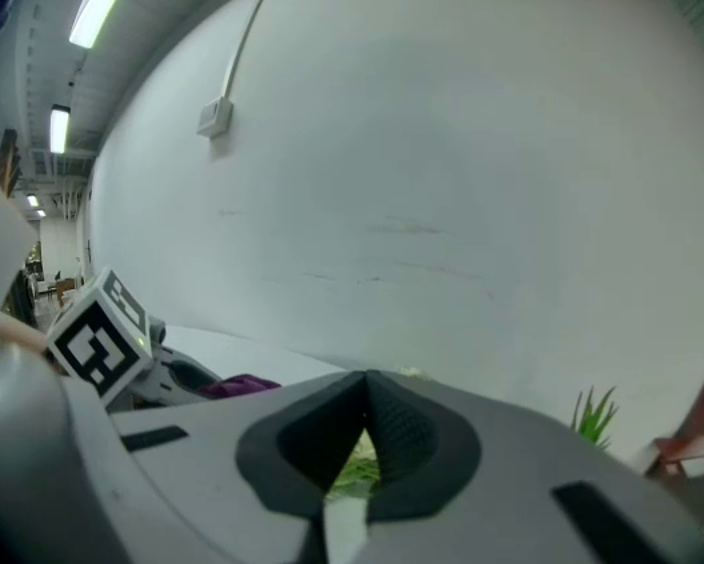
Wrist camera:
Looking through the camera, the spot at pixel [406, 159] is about 29.0 centimeters away.
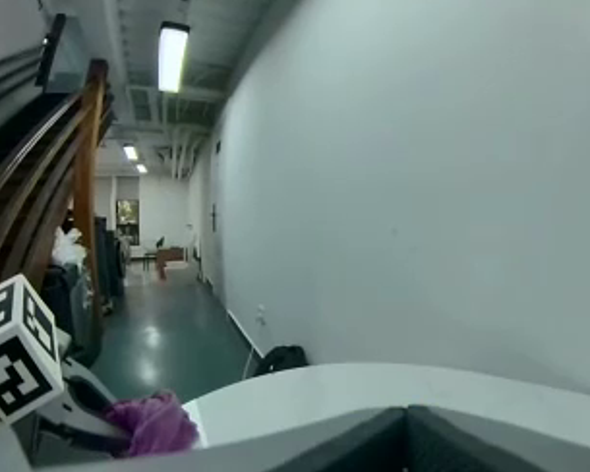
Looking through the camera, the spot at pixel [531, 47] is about 34.8 centimeters away.
